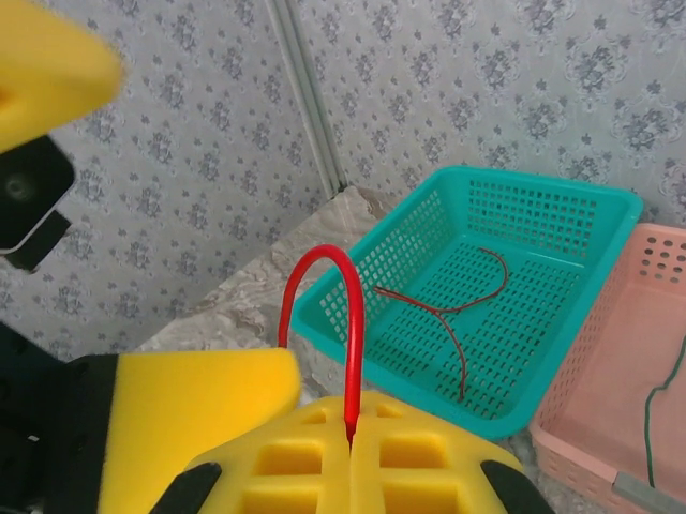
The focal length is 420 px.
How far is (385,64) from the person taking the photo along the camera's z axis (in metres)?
0.648

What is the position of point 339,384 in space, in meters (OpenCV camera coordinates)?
(-0.006, 0.152, 0.497)

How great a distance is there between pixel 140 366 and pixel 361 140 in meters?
0.720

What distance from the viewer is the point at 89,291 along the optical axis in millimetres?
630

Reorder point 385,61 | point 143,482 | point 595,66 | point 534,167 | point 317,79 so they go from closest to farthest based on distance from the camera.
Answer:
point 143,482 < point 595,66 < point 534,167 < point 385,61 < point 317,79

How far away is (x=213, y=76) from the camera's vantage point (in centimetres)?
66.9

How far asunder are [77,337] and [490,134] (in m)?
0.689

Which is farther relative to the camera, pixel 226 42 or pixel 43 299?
pixel 226 42

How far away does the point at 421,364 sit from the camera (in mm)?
484

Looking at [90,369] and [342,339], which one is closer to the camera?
[90,369]

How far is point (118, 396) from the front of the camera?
0.401 ft

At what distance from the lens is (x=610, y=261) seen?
40.0 cm

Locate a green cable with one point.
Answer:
(647, 419)

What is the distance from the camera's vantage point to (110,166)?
60.1 centimetres

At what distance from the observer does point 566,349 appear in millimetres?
341

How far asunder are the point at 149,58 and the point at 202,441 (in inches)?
25.18

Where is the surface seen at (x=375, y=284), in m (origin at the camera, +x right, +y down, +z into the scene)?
(0.040, 0.034, 0.540)

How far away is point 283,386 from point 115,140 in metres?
0.610

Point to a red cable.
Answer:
(352,322)
